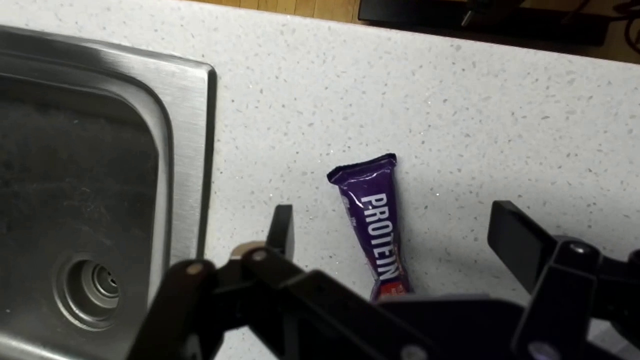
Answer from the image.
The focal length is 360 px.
If I'm facing the camera, should I look to my right or left of the drain at (87,290) to find the purple PROTEIN bar at (363,179)?
Left.
To help a person at the camera spot the purple PROTEIN bar at (363,179), should I tell them it's right or left of the drain at (87,290)?
Right.
